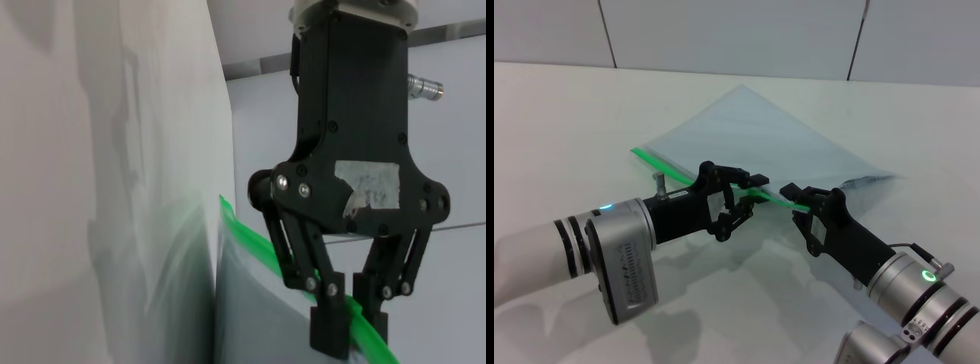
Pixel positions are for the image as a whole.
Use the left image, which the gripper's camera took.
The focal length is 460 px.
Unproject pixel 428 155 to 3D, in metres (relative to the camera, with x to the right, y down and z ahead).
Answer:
(0.292, -0.045, 0.750)

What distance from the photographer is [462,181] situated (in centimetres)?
72.1

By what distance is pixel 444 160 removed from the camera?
74.0 cm

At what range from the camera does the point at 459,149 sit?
74.5 centimetres

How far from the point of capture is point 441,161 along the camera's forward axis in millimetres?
741

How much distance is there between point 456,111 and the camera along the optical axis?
2.538 feet

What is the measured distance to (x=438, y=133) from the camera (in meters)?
0.762

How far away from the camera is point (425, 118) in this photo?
2.558 ft

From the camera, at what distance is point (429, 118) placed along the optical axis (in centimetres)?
77.8

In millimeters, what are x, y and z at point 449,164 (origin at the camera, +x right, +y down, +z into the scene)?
(319, -29, 736)

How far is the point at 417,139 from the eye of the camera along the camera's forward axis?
76.6 cm
